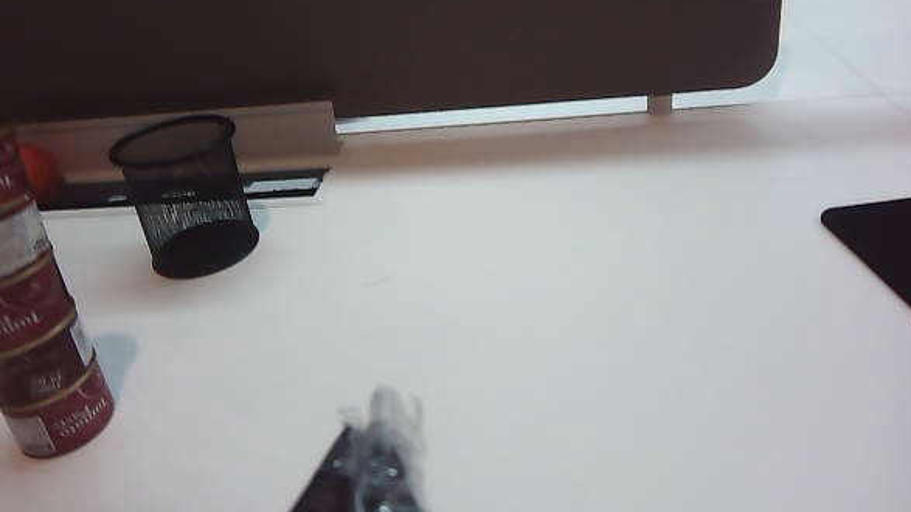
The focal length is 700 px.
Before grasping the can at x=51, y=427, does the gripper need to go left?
Yes
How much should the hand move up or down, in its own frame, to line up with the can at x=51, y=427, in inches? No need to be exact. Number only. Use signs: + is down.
9
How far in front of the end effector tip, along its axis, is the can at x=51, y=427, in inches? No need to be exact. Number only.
7
